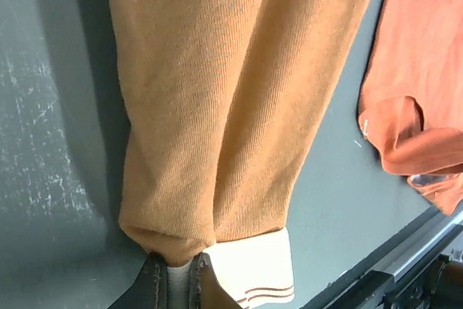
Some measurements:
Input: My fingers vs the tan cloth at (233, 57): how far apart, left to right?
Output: Probably 1.6 cm to the right.
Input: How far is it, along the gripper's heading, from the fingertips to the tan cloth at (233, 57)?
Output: About 2.9 cm.
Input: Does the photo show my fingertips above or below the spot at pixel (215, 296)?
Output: The fingertips appear above the spot at pixel (215, 296) in the photo.
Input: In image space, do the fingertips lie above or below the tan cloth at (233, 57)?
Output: The fingertips appear below the tan cloth at (233, 57) in the photo.
